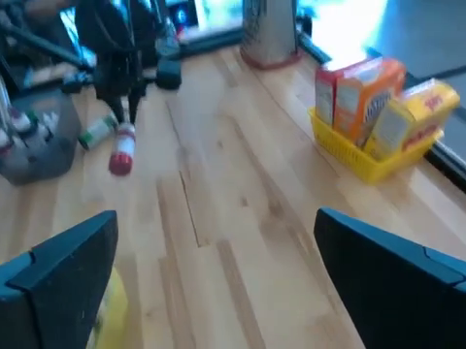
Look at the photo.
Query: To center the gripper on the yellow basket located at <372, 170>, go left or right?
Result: right
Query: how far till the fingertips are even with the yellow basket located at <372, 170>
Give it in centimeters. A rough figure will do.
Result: 30
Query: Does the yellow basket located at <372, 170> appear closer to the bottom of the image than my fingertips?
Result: no
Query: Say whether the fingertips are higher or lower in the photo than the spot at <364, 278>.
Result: higher
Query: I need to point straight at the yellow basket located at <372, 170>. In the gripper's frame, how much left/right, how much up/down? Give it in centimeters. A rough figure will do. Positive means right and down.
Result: 23, 9
